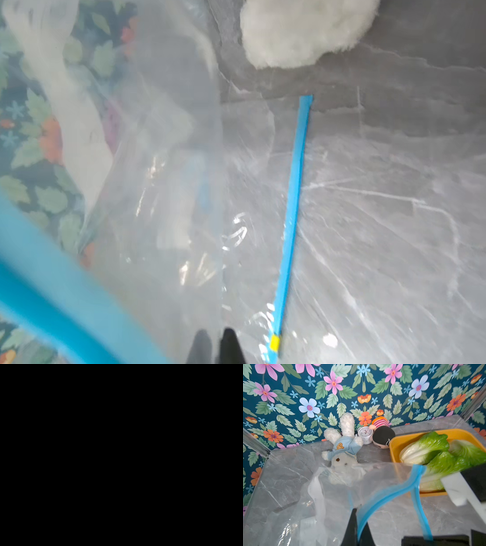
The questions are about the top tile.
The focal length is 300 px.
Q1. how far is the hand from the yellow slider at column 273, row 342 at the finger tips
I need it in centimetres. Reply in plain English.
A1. The separation between the fingertips and the yellow slider at column 273, row 342 measures 25.2 centimeters.

